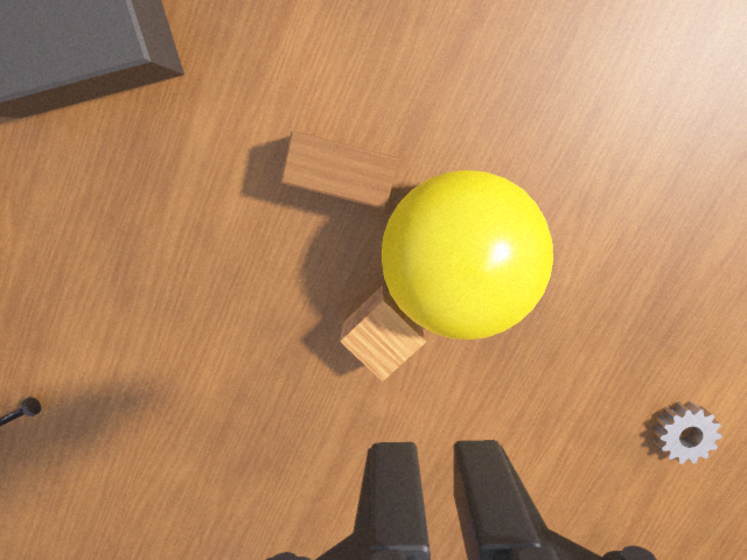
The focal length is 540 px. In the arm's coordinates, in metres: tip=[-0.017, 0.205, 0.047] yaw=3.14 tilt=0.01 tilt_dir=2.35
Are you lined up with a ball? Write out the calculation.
Ball: at (467, 254)
Going straight down, the gripper lands at: (405, 313)
Gap right in the picture ≈ 0.022 m
Gap up in the picture ≈ 0.029 m
Picture right, in the arm's axes = (cos(yaw), sin(yaw)) = (cos(3.14), sin(3.14)) = (-1.000, 0.002)
Picture up, in the arm's axes = (-sin(yaw), cos(yaw)) = (-0.002, -1.000)
Move = gap right × picture right + gap up × picture up = 0.022 × (-1.000, 0.002) + 0.029 × (-0.002, -1.000) = (-0.022, -0.029) m
Goal = tip + move = (-0.017, 0.205) + (-0.022, -0.029) = (-0.039, 0.176) m
Distance to move = √((-0.022)² + (-0.029)²) = 0.036 m
Lined up (within 0.02 m)? 0.036 ≥ 0.02, so no
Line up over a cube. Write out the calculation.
Cube: at (382, 334)
Going straight down, the gripper lands at: (405, 313)
Gap right in the picture ≈ -0.010 m
Gap up in the picture ≈ -0.015 m
Picture right, in the arm's axes = (cos(yaw), sin(yaw)) = (cos(3.14), sin(3.14)) = (-1.000, 0.002)
Picture up, in the arm's axes = (-sin(yaw), cos(yaw)) = (-0.002, -1.000)
Move = gap right × picture right + gap up × picture up = -0.010 × (-1.000, 0.002) + (-0.015) × (-0.002, -1.000) = (0.010, 0.015) m
Goal = tip + move = (-0.017, 0.205) + (0.010, 0.015) = (-0.007, 0.220) m
Distance to move = √(0.010² + 0.015²) = 0.018 m
Already lined up (within 0.02 m)? 0.018 < 0.02, so yes
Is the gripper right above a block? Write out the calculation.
Block: at (339, 169)
Going straight down, the gripper lands at: (405, 313)
Gap right in the picture ≈ -0.026 m
Gap up in the picture ≈ 0.059 m
Picture right, in the arm's axes = (cos(yaw), sin(yaw)) = (cos(3.14), sin(3.14)) = (-1.000, 0.002)
Picture up, in the arm's axes = (-sin(yaw), cos(yaw)) = (-0.002, -1.000)
Move = gap right × picture right + gap up × picture up = -0.026 × (-1.000, 0.002) + 0.059 × (-0.002, -1.000) = (0.026, -0.059) m
Goal = tip + move = (-0.017, 0.205) + (0.026, -0.059) = (0.009, 0.146) m
Distance to move = √(0.026² + (-0.059)²) = 0.064 m
Lined up (within 0.02 m)? 0.064 ≥ 0.02, so no
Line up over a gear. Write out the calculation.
Gear: at (691, 442)
Going straight down, the gripper lands at: (405, 313)
Gap right in the picture ≈ 0.152 m
Gap up in the picture ≈ -0.088 m
Picture right, in the arm's axes = (cos(yaw), sin(yaw)) = (cos(3.14), sin(3.14)) = (-1.000, 0.002)
Picture up, in the arm's axes = (-sin(yaw), cos(yaw)) = (-0.002, -1.000)
Move = gap right × picture right + gap up × picture up = 0.152 × (-1.000, 0.002) + (-0.088) × (-0.002, -1.000) = (-0.152, 0.088) m
Goal = tip + move = (-0.017, 0.205) + (-0.152, 0.088) = (-0.169, 0.293) m
Distance to move = √((-0.152)² + 0.088²) = 0.176 m
Already lined up (within 0.02 m)? 0.176 ≥ 0.02, so no
